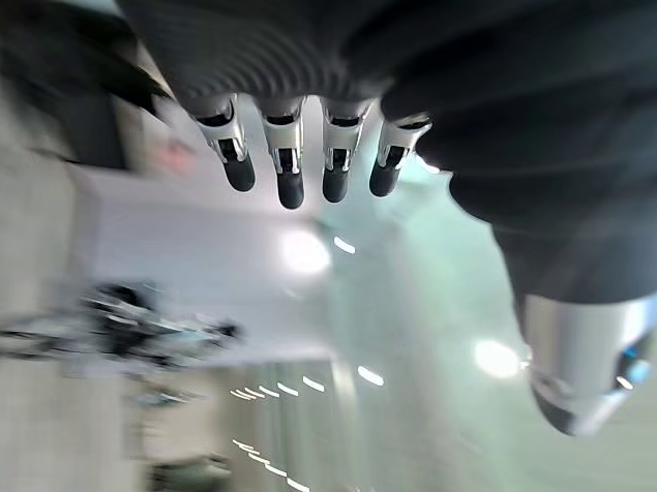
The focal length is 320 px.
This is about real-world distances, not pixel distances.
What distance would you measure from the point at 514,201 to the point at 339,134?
3.17 inches

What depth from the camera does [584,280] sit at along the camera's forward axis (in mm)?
100

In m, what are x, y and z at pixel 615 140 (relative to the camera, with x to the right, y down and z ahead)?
(0.050, -0.019, 0.057)

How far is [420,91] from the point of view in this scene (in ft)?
0.191

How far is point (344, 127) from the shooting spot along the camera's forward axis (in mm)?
135

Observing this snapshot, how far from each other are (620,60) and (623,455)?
1.817 m

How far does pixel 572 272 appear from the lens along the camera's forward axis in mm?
99

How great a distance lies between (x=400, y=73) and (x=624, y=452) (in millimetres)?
1824

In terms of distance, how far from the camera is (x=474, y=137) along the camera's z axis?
6.3 cm

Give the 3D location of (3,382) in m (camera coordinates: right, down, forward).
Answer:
(-1.219, 0.515, 1.199)

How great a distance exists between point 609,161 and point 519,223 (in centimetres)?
2.6

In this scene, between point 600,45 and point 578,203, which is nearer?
point 600,45

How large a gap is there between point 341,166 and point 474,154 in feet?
0.361

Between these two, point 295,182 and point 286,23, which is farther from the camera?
point 295,182

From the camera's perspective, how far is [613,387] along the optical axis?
134mm

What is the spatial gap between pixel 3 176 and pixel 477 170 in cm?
167.2

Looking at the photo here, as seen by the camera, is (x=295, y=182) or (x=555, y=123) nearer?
(x=555, y=123)

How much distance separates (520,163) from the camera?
0.204 ft

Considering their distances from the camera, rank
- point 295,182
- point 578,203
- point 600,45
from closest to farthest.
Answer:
1. point 600,45
2. point 578,203
3. point 295,182

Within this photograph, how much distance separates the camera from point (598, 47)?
0.149ft

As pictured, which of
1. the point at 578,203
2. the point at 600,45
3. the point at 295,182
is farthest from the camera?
the point at 295,182

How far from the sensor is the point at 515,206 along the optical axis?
8.2 cm

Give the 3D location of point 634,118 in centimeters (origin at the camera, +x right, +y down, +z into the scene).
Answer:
(5.0, -2.1, 5.3)
